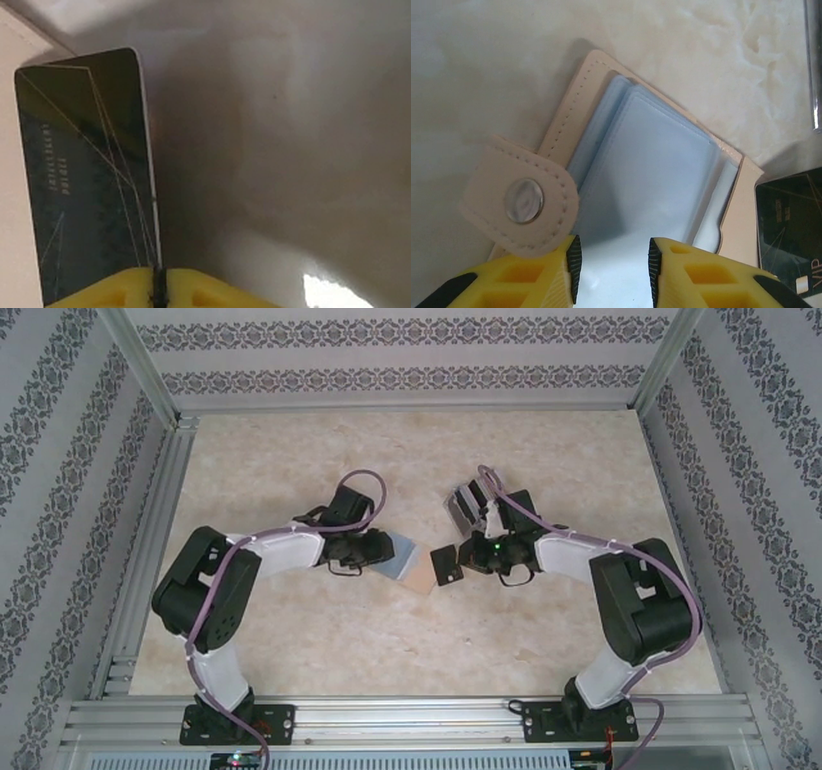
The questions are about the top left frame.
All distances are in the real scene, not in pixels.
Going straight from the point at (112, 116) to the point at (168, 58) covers 19 mm.
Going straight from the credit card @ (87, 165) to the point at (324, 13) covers 51 mm.
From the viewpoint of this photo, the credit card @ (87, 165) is 108 mm away.
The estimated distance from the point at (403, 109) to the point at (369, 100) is 5 mm.
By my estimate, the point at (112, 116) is 100 mm from the camera.
